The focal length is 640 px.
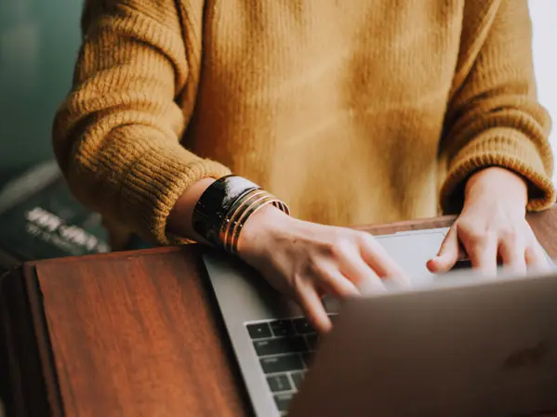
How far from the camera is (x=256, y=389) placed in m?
0.52

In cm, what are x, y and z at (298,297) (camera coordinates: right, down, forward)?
(2, 8, 61)

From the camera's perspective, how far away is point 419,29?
95 centimetres

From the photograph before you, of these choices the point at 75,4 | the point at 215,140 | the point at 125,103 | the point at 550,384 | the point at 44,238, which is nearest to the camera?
the point at 550,384

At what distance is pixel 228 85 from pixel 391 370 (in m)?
0.56

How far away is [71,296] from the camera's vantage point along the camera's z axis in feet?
1.97

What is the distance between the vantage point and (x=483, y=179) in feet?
2.67

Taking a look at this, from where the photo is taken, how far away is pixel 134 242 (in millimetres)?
1040

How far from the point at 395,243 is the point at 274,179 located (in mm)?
311

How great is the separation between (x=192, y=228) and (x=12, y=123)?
51.5 inches

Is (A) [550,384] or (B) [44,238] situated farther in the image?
(B) [44,238]

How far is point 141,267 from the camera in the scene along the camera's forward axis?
64cm

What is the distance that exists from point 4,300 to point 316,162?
0.52 m

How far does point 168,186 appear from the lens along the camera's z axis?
0.70m

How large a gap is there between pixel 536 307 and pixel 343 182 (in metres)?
0.63

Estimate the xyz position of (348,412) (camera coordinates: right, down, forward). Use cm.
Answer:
(5, 15, 46)

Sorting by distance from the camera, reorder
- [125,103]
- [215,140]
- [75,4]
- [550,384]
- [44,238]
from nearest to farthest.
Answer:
[550,384], [125,103], [215,140], [44,238], [75,4]

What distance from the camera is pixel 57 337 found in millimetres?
559

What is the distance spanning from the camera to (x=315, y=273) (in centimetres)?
61

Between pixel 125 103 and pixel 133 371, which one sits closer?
pixel 133 371

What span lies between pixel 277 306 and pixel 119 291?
0.50 ft

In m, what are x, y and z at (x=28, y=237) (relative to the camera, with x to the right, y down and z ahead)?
(-0.56, 0.06, 1.44)

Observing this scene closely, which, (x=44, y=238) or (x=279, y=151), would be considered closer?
(x=279, y=151)
